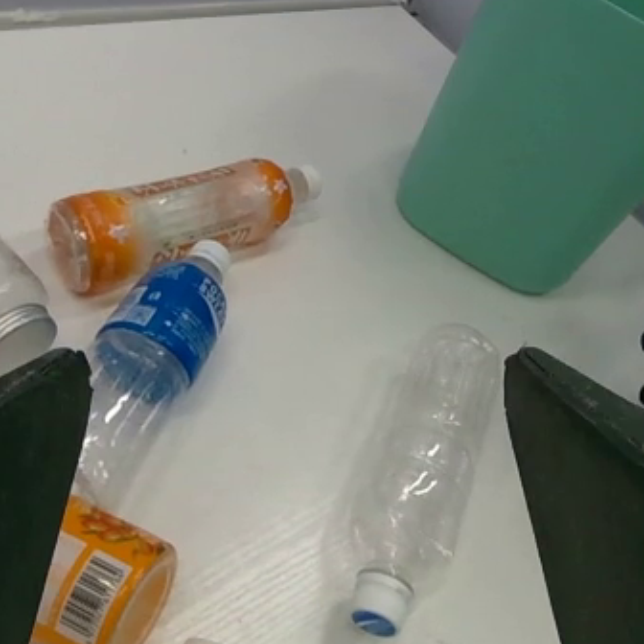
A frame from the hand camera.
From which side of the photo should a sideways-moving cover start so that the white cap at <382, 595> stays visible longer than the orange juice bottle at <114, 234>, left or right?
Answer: left
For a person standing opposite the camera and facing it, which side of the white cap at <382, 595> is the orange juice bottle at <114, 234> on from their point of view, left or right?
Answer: right
